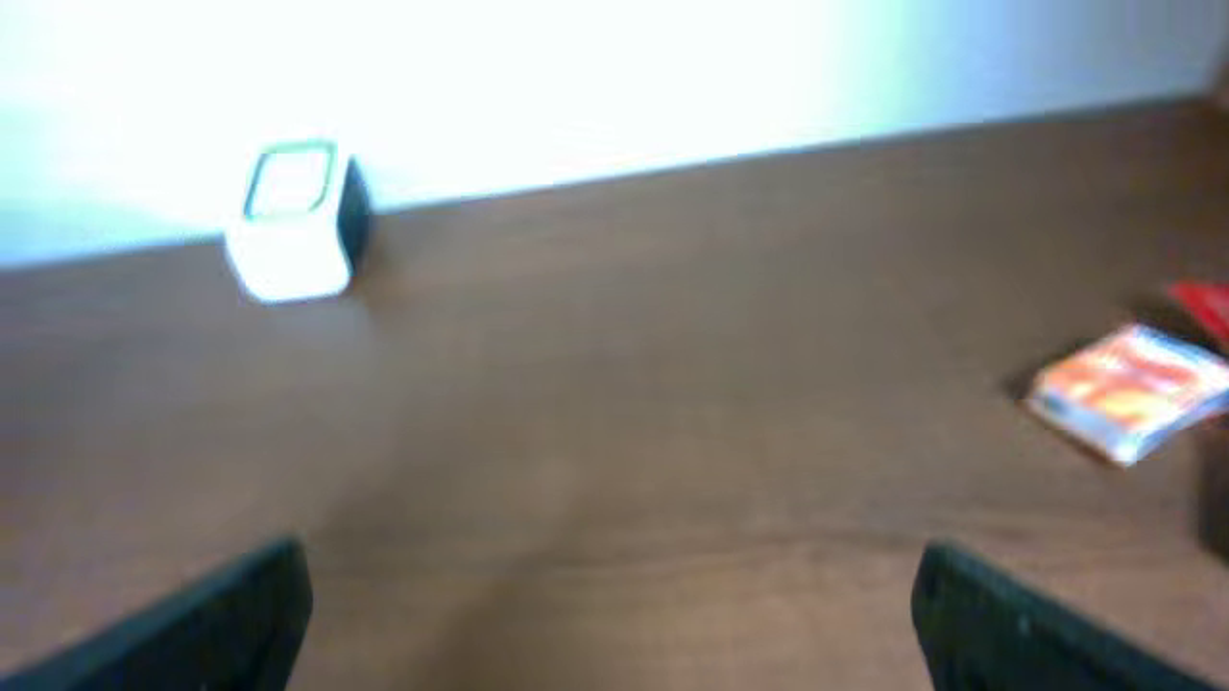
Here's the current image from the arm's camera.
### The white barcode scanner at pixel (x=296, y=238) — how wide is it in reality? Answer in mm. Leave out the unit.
115

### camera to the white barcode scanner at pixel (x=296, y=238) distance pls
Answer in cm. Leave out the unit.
49.2

